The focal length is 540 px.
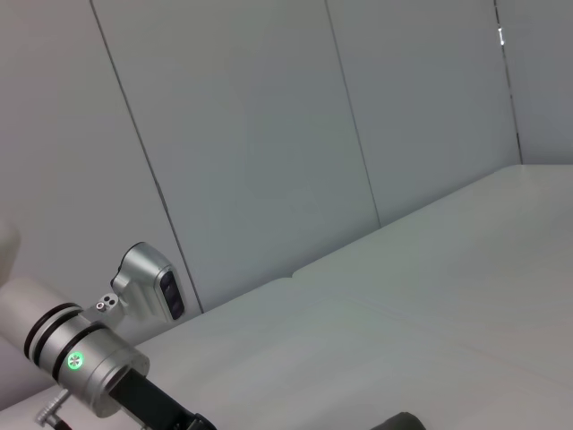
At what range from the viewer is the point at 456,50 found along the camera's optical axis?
1093mm

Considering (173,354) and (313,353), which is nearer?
(313,353)

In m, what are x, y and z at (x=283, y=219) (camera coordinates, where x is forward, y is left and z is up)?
(0.970, 0.015, -0.005)

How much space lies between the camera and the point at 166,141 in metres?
0.852

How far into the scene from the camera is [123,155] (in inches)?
32.39

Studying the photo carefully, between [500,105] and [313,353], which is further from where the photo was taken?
[500,105]

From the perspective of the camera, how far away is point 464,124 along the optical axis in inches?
44.51

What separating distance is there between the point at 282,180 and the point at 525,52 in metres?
0.567

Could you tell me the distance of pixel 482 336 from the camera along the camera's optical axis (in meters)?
0.595

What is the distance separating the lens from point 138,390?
1.344ft

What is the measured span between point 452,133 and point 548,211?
0.990 ft

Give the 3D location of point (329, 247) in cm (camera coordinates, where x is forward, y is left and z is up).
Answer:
(102.5, -7.0, -5.8)

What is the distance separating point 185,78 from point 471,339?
56.7cm

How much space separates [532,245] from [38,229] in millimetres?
705

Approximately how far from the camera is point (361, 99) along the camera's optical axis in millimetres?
1012

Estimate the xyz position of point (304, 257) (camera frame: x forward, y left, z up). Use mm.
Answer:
(1003, -24, -75)

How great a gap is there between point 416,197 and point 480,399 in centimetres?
65.1

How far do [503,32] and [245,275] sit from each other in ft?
2.380

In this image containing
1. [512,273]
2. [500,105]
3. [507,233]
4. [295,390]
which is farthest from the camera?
[500,105]

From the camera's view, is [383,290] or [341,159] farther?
[341,159]

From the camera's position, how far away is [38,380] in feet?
2.648

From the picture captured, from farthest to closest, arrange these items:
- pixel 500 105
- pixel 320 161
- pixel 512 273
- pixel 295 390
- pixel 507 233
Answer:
pixel 500 105, pixel 320 161, pixel 507 233, pixel 512 273, pixel 295 390

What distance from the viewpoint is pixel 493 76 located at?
1.142 metres
